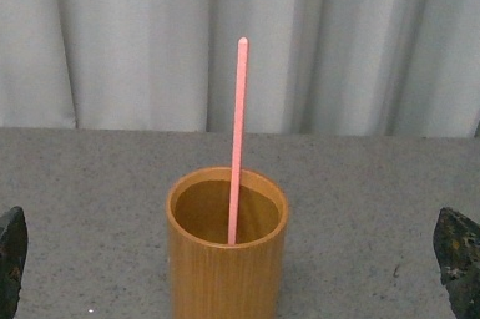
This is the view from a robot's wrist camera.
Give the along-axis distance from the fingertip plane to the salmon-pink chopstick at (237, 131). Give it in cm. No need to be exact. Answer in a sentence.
Along the tool axis, the salmon-pink chopstick at (237, 131) sits beyond the tool tip by 23 cm.
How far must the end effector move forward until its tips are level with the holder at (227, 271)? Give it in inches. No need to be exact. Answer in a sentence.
To be level with the holder at (227, 271), the gripper must still advance 6 in.
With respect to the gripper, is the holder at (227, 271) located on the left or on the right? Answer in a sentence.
To grasp the holder at (227, 271), the jaws have to slide right.
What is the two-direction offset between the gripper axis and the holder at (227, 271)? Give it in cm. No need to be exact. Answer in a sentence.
The in-plane displacement from the gripper axis to the holder at (227, 271) amounts to 2 cm right and 18 cm down.
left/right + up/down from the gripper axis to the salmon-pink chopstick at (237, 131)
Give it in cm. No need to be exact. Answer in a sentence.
To line the gripper up with the salmon-pink chopstick at (237, 131) in its own frame, it should move 3 cm right and 12 cm down.
